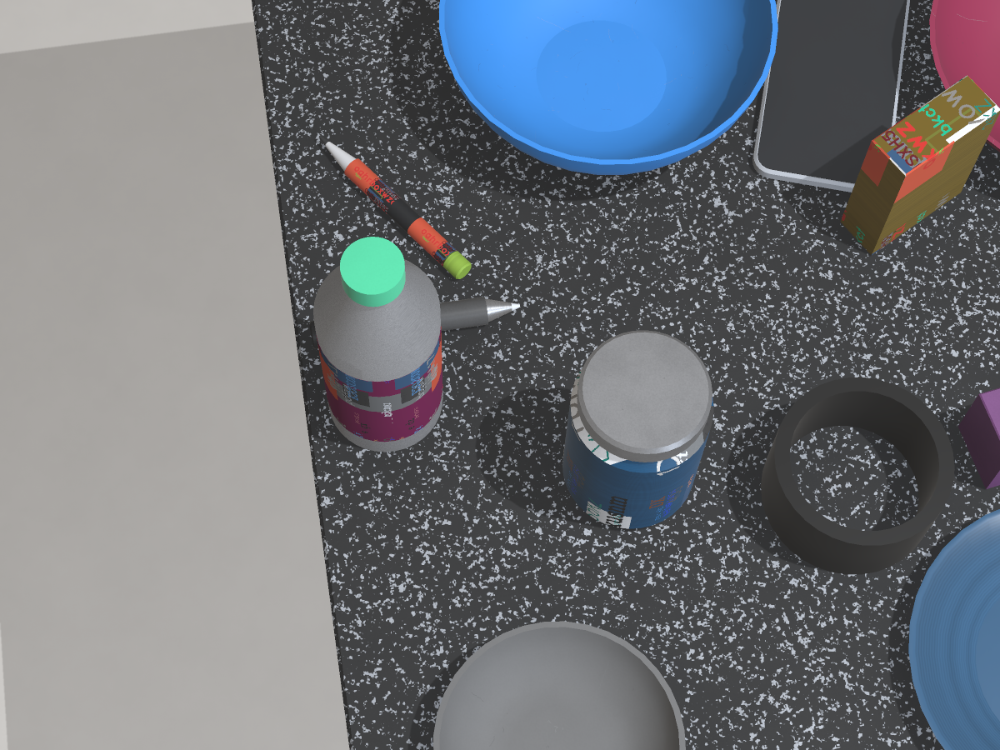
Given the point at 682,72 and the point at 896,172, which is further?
the point at 682,72

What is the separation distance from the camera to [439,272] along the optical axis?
1054 millimetres

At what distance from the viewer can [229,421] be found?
1.685m

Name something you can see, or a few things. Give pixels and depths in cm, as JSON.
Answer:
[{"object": "jar", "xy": [637, 428], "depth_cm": 90.1}]

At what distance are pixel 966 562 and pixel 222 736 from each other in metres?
0.787

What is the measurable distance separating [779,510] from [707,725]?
4.53 inches

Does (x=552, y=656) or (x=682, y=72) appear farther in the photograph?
(x=682, y=72)

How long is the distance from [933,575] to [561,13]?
1.293 ft

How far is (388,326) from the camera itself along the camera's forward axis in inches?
35.25

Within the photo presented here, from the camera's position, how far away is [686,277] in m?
1.055

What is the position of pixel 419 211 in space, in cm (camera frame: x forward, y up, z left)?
(106.9, 9.2, 4.5)

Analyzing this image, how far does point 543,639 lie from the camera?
37.42 inches

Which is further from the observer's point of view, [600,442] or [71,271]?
[71,271]

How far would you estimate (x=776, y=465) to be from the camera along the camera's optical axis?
3.150 feet

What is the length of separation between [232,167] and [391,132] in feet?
2.381

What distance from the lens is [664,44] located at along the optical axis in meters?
1.110

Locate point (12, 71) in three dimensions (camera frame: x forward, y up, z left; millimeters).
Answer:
(1826, 292, 470)

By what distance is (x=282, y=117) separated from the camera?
3.581 ft
